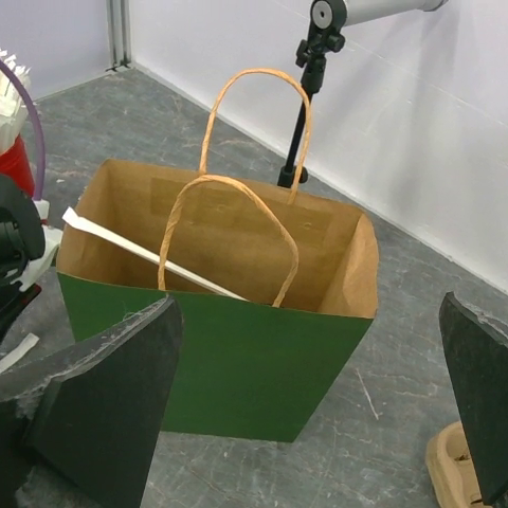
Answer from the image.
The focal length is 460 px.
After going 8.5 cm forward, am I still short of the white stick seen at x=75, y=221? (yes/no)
Yes
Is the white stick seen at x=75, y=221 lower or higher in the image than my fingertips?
Higher
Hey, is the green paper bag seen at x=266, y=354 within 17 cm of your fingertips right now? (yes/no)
No
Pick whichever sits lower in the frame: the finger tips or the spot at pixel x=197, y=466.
The spot at pixel x=197, y=466
